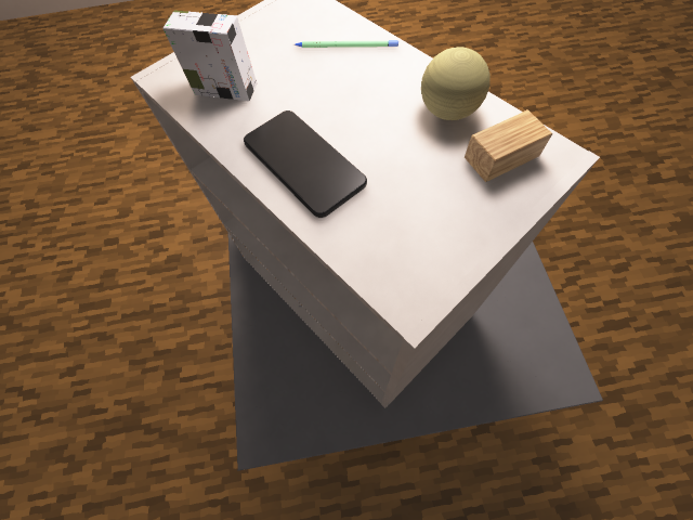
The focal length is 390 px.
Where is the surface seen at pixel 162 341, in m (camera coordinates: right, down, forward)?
(-0.809, 0.361, 1.709)

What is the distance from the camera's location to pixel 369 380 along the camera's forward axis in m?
0.816

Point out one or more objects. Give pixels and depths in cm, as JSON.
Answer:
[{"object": "phone", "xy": [305, 163], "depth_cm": 41.1}, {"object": "box", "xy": [211, 54], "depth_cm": 41.7}, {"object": "pen", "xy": [348, 43], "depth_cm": 49.7}, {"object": "block", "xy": [507, 145], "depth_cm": 37.7}]

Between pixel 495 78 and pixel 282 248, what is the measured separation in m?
2.299

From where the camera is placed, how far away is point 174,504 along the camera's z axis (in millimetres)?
1434

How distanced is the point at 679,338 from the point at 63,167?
3152mm

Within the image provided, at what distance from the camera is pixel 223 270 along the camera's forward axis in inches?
72.88

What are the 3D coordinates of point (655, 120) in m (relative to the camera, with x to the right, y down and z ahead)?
(1.709, -0.769, 2.142)

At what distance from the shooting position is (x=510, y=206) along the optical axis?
38.6cm

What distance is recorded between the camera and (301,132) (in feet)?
1.411

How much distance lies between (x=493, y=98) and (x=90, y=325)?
192.7 centimetres

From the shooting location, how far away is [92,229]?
1.987 meters

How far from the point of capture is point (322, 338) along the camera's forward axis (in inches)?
33.88

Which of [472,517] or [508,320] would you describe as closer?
[508,320]

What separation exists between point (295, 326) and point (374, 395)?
233 mm

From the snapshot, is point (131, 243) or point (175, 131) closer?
point (175, 131)

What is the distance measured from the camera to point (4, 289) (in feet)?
6.088

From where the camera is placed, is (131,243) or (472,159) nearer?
(472,159)
